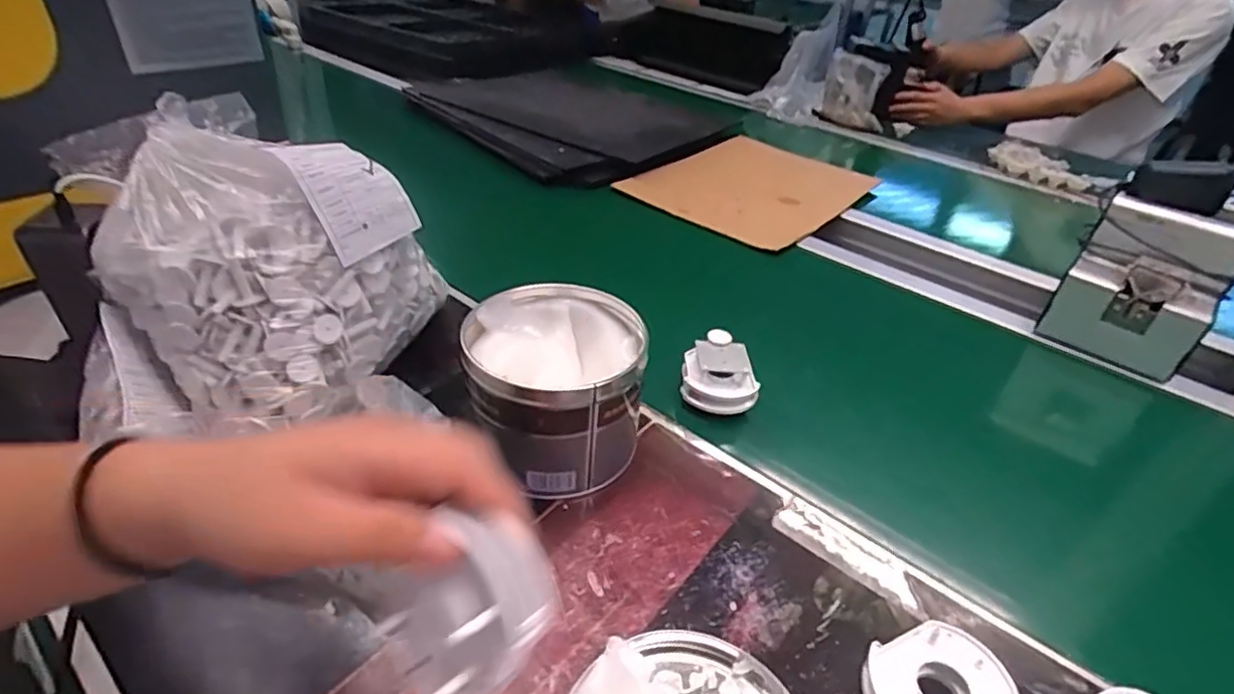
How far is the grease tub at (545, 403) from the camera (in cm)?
46.1
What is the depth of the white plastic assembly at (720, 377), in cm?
53.9
